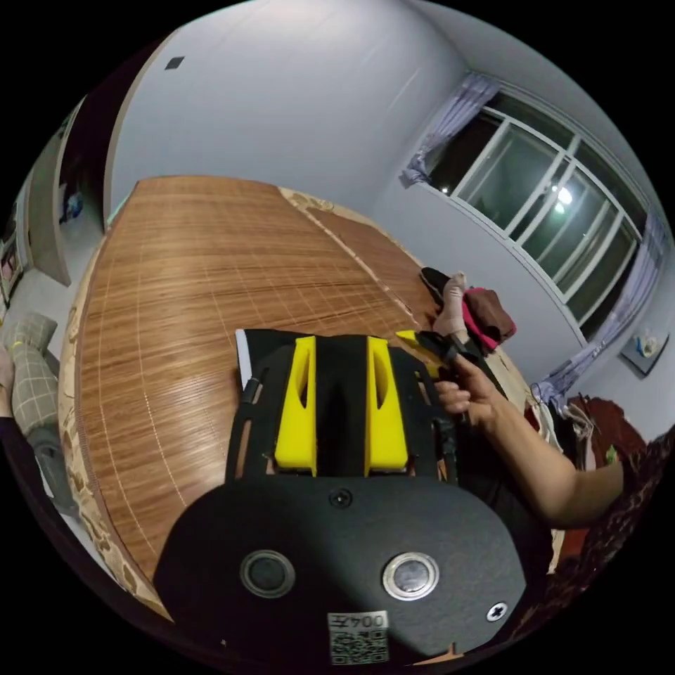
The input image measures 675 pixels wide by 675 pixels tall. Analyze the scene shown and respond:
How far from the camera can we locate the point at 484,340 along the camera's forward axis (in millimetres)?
684

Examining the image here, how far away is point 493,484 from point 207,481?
51.9 cm

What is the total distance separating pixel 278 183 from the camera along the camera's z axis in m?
1.570

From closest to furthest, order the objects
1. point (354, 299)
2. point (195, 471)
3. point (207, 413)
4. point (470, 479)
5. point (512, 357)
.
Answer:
point (195, 471) → point (207, 413) → point (470, 479) → point (354, 299) → point (512, 357)

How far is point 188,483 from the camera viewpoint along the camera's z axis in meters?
0.159

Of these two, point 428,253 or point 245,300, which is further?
point 428,253

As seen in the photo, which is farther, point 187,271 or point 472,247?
point 472,247

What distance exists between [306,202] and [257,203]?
45.3 centimetres

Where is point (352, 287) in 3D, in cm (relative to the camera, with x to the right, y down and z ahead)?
(4.3, -18.5, 62.4)

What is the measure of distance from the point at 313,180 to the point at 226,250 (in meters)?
2.010

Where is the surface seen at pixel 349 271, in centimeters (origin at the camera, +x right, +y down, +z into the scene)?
(3.8, -26.6, 68.8)

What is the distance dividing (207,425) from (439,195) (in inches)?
113.51

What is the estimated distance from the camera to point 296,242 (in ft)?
2.144

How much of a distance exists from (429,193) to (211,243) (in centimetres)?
264.2

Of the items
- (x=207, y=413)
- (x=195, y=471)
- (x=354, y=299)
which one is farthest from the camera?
(x=354, y=299)

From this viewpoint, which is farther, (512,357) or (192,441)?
(512,357)

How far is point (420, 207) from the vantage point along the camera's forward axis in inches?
80.24

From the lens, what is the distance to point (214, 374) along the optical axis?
0.263 meters

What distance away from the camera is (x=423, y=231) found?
209.0cm

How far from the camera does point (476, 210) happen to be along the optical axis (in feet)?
5.342

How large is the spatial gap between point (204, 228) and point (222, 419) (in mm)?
575

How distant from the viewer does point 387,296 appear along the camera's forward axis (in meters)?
0.706

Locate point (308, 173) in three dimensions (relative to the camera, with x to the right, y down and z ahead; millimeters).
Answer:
(-331, -1824, 1631)
